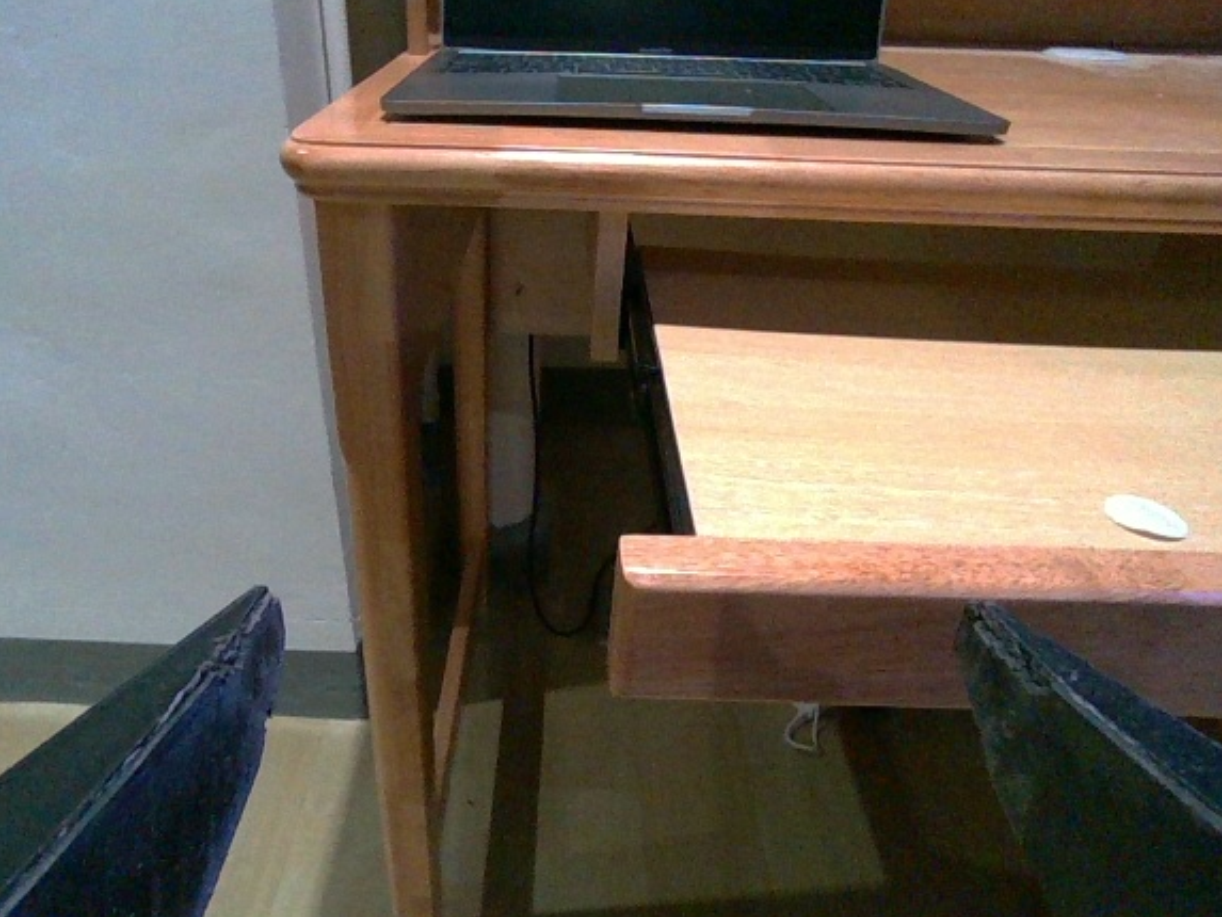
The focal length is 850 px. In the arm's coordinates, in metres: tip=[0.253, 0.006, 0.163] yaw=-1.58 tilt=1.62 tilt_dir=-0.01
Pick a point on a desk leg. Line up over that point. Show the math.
Desk leg: at (376, 566)
Going straight down, the gripper lands: below the image
Gap right in the image ≈ -0.099 m
Gap up in the image ≈ 0.335 m
Image right, in the arm's axes = (cos(yaw), sin(yaw)) = (cos(-1.58), sin(-1.58)) = (-0.009, -1.000)
Image up, in the arm's axes = (-sin(yaw), cos(yaw)) = (1.000, -0.009)
Move = gap right · image right + gap up · image up = -0.099 · (-0.009, -1.000) + 0.335 · (1.000, -0.009) = (0.336, 0.096) m
New position = tip + move = (0.253, 0.006) + (0.336, 0.096) = (0.589, 0.102) m
Length of the move = √(0.336² + 0.096²) = 0.349 m
Lined up before the move (within 0.02 m)? 0.349 ≥ 0.02, so no
